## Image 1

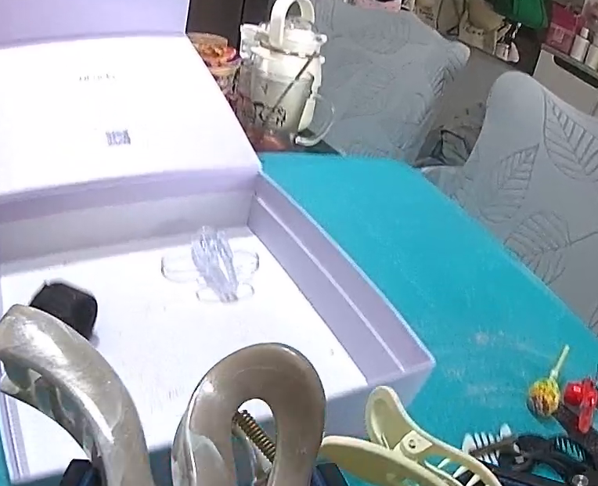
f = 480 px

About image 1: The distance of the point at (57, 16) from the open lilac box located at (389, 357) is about 435 millimeters.
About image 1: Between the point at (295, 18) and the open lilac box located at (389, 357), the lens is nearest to the open lilac box located at (389, 357).
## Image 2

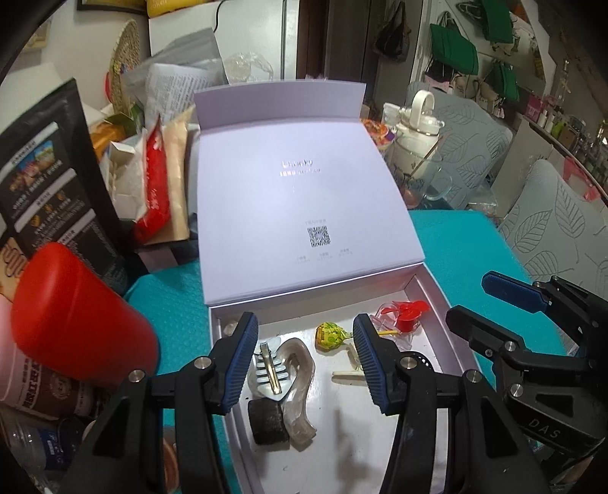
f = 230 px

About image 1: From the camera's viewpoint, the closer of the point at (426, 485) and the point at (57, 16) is the point at (426, 485).
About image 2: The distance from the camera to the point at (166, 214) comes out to 197 millimeters.
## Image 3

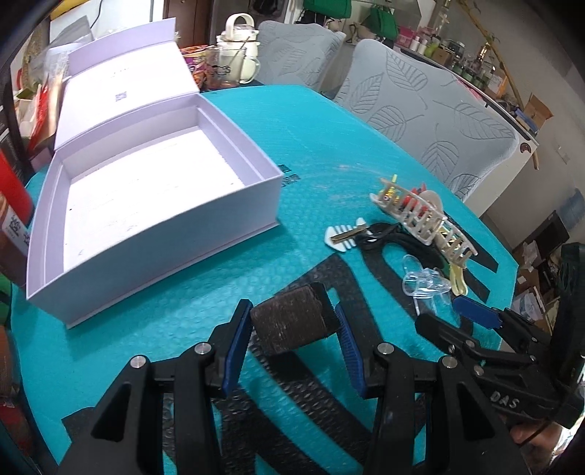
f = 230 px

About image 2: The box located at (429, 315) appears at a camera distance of 223 millimeters.
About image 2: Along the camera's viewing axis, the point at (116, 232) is 196 millimeters out.
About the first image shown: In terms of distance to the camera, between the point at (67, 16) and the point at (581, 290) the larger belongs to the point at (581, 290).
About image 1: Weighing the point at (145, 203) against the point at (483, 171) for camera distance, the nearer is the point at (145, 203).
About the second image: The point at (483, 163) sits 459 millimeters from the camera.
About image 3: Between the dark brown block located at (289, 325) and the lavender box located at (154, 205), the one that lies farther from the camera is the lavender box.
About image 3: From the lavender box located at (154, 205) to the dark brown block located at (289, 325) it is 184 millimeters.
